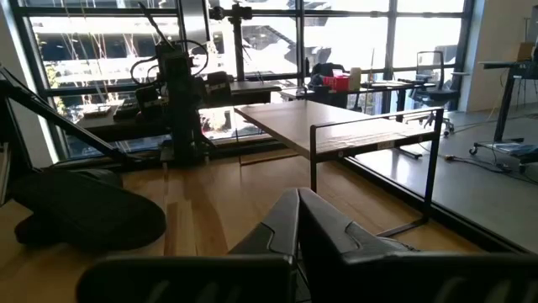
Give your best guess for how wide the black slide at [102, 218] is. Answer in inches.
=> ~4 in
